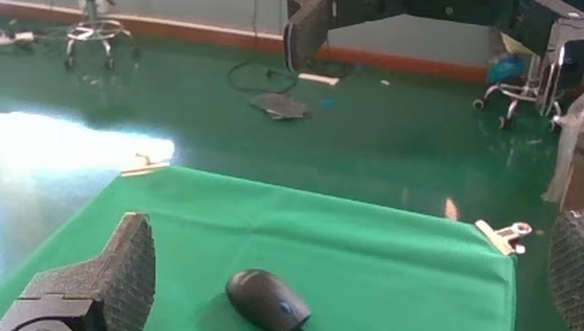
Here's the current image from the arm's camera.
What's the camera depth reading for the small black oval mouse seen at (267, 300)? 0.69 m
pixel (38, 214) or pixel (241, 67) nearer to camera pixel (38, 214)
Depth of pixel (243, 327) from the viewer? 0.69 m
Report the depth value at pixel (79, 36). 3.20 m
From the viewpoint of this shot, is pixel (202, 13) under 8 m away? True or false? true
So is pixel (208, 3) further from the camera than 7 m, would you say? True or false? false
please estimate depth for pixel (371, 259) 0.80 m
